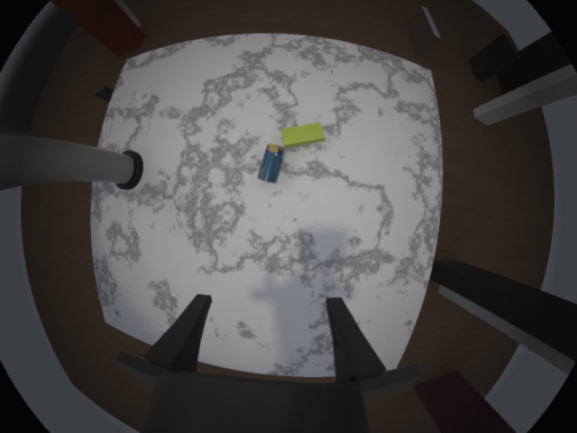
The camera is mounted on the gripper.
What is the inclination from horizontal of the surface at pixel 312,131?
0°.
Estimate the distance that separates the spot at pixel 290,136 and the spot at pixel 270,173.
76 mm.
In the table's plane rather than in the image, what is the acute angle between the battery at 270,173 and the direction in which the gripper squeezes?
75°.
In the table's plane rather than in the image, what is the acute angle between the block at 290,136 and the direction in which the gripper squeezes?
12°.
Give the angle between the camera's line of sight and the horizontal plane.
87°.
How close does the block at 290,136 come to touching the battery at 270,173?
6 mm.
